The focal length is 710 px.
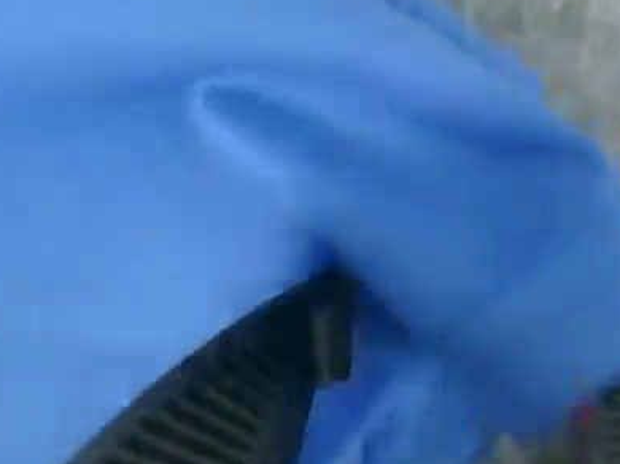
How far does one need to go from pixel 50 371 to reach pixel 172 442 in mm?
63

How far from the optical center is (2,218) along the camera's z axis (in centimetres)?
13.9

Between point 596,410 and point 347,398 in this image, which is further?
point 347,398

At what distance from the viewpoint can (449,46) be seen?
0.119 metres

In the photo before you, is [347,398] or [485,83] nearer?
[485,83]

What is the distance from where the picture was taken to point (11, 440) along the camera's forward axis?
0.150 metres

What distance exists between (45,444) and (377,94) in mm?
94

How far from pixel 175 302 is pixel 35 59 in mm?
50

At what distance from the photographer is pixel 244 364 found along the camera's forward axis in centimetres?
10.7

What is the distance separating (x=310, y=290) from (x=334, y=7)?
4.9 centimetres

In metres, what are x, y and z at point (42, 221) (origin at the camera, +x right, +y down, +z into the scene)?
(-0.048, -0.002, 0.139)

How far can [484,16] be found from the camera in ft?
0.432

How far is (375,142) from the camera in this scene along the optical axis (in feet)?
0.408

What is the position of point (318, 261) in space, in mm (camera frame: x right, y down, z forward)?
(2, 5, 136)

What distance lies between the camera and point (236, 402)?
3.94 inches

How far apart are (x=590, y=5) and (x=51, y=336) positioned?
0.120 m

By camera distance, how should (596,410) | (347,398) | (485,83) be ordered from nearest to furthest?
(596,410), (485,83), (347,398)

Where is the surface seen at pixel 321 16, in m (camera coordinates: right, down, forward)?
(0.002, -0.036, 0.120)

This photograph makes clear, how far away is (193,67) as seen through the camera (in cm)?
12.6

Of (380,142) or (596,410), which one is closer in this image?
(596,410)

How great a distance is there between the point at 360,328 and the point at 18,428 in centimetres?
6.9

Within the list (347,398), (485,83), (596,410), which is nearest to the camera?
(596,410)

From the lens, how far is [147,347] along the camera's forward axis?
14.4 cm
